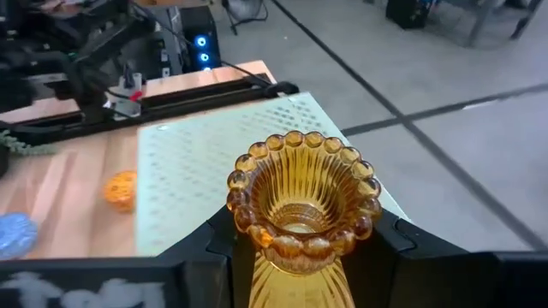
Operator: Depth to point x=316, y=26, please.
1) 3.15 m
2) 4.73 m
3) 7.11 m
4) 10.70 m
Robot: 1) 3.15 m
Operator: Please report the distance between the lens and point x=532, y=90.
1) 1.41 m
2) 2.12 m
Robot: 2) 2.12 m
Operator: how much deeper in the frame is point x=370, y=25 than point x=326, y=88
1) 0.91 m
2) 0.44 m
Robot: 1) 0.91 m
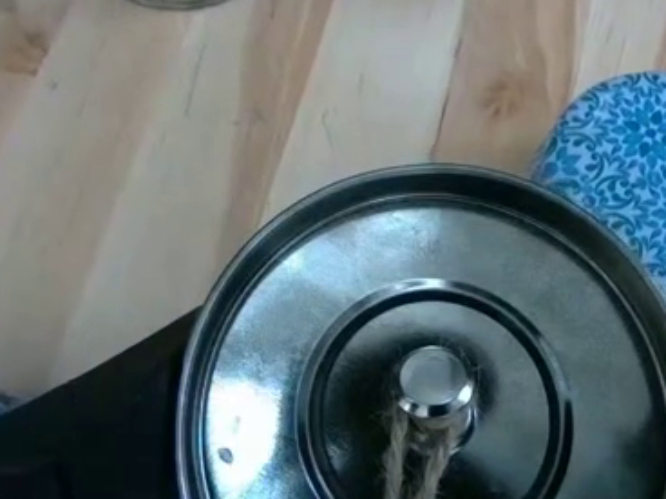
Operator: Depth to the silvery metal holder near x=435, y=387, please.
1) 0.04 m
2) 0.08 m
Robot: 2) 0.08 m
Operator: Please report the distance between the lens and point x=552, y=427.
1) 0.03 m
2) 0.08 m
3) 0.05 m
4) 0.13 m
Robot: 2) 0.08 m
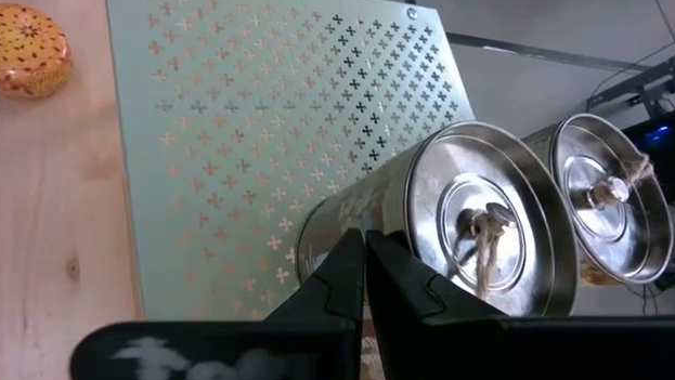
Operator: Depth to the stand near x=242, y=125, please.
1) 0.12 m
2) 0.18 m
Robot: 2) 0.18 m
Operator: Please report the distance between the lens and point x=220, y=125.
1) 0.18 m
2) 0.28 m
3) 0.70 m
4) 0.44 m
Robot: 1) 0.18 m
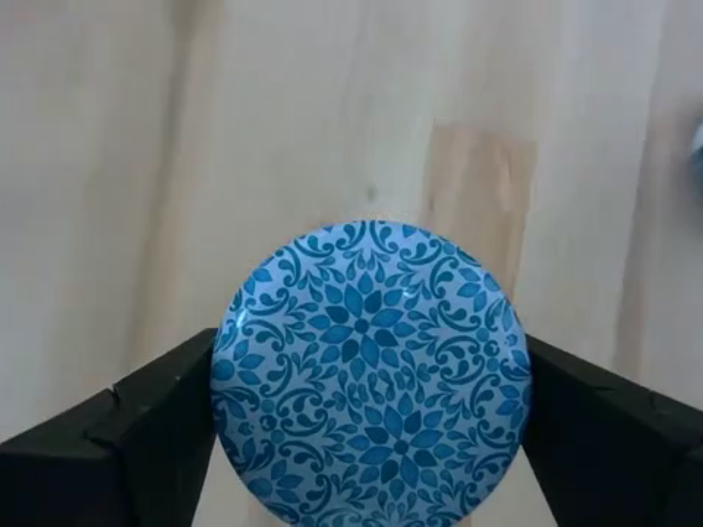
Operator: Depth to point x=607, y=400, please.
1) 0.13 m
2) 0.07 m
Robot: 2) 0.07 m
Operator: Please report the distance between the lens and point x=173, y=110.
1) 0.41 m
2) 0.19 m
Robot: 2) 0.19 m
